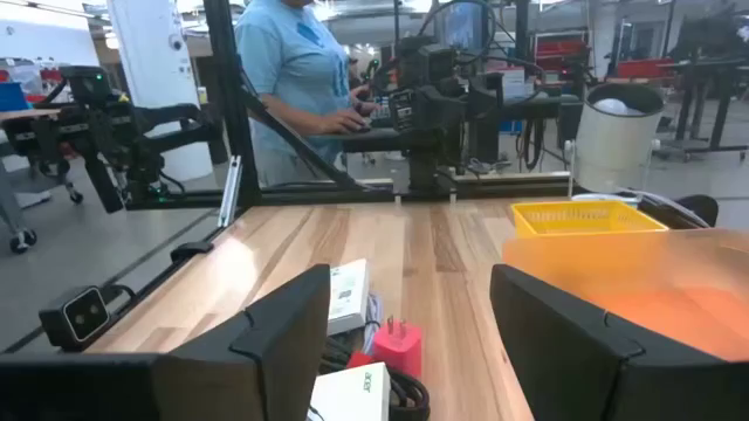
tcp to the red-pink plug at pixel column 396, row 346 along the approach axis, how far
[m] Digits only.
0.154

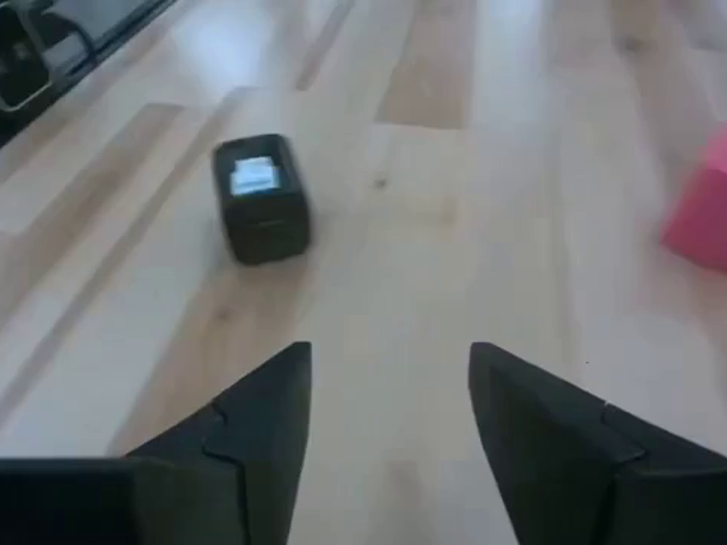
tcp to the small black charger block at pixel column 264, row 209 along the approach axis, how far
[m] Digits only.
0.077

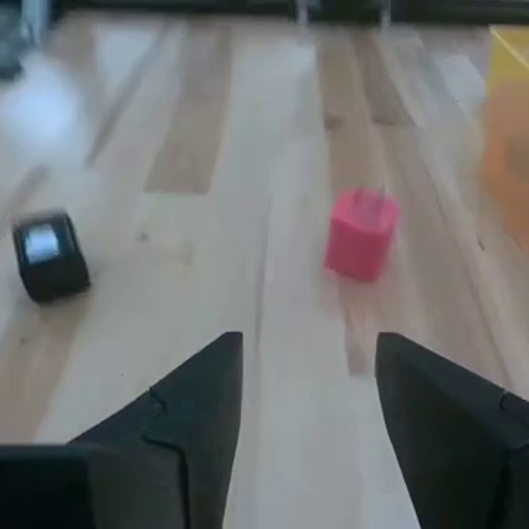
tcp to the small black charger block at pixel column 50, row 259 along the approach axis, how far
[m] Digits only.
0.134

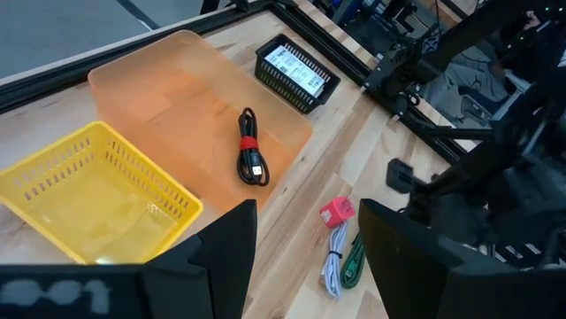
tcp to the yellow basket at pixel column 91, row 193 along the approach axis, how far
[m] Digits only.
0.189

